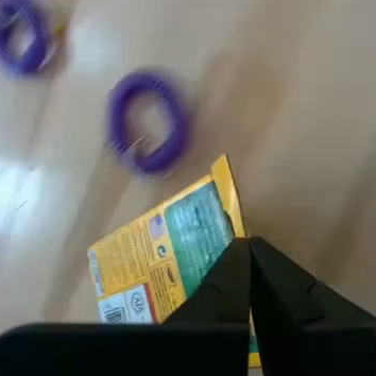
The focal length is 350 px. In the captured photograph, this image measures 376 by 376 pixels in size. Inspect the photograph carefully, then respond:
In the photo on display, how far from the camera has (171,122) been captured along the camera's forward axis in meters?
0.170

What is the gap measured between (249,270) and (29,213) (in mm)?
186

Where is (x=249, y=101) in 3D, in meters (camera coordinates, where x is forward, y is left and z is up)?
(0.158, -0.028, 0.040)

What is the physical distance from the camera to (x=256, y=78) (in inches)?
6.14

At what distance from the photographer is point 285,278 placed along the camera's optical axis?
0.075 m

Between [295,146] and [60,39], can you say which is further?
[60,39]

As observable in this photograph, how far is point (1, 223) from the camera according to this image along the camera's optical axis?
24.0 centimetres

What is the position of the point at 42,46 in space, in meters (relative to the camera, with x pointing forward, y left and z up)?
(0.211, 0.085, 0.084)

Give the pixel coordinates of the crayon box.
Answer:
(167, 256)

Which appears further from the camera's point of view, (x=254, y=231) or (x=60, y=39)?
(x=60, y=39)

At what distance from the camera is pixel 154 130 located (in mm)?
182

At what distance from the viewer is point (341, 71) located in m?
0.138

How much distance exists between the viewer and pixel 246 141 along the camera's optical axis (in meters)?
0.158

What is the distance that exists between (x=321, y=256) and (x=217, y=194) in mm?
52

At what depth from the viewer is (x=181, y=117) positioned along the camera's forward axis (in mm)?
168

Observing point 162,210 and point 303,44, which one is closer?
point 303,44

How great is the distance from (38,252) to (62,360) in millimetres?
203

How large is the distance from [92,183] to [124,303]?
0.229 ft
